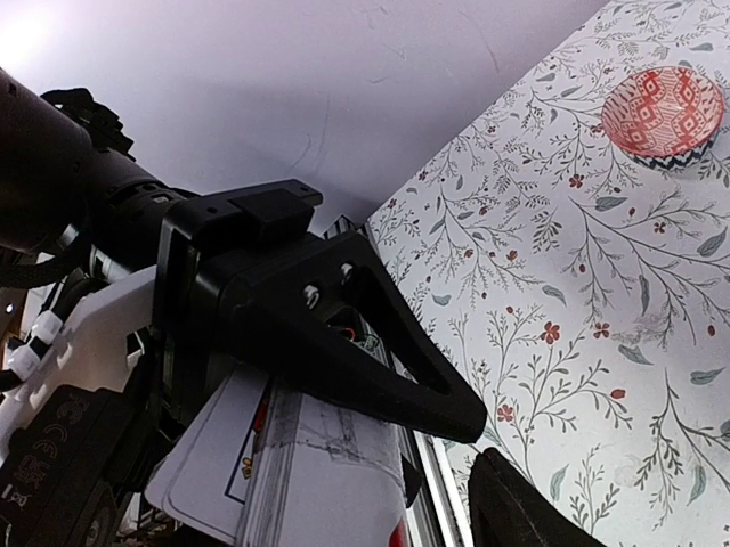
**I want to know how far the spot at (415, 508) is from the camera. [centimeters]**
30.8 cm.

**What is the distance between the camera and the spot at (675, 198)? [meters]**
0.258 m.

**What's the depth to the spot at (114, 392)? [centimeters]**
7.5 cm.

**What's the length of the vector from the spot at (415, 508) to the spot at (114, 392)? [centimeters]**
31.7 cm.

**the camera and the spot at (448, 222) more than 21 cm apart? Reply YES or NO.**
YES.

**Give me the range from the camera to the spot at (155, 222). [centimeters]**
12.6 cm.

